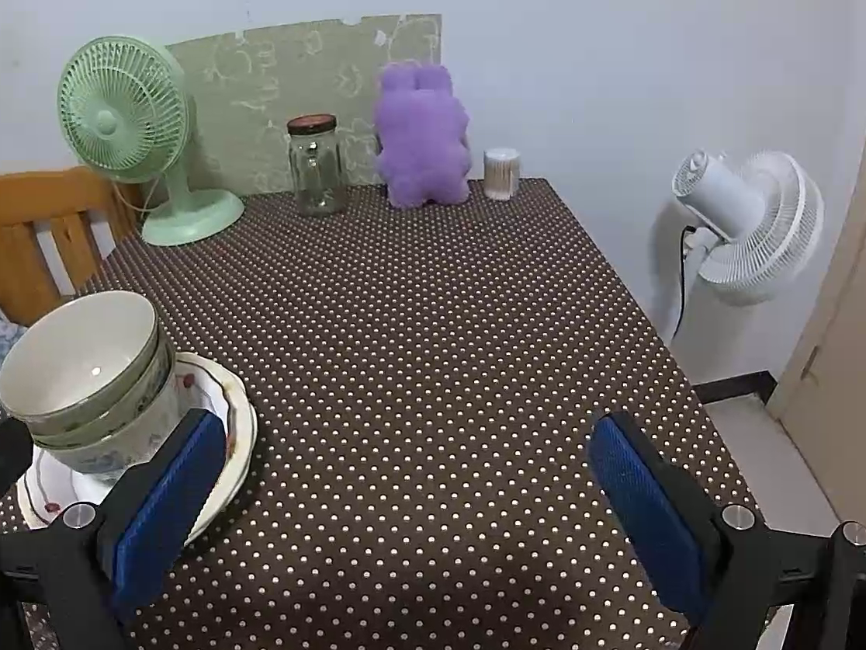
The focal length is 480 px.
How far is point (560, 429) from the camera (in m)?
0.350
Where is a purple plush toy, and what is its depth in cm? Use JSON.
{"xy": [420, 119], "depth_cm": 66.2}
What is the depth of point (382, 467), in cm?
33.2
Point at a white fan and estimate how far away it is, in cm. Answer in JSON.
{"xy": [761, 210], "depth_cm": 62.9}
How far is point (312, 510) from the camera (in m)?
0.300
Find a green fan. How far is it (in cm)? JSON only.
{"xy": [123, 112], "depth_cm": 49.9}
